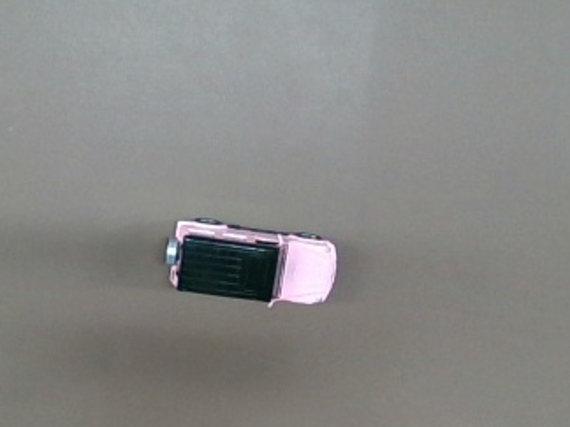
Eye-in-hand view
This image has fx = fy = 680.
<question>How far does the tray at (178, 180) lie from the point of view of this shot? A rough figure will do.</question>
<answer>The camera can't see the tray from here.</answer>
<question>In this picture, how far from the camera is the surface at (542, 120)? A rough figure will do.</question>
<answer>0.55 meters</answer>
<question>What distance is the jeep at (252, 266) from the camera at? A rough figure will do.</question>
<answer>0.49 meters</answer>
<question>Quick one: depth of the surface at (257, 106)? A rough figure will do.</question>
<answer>0.52 meters</answer>
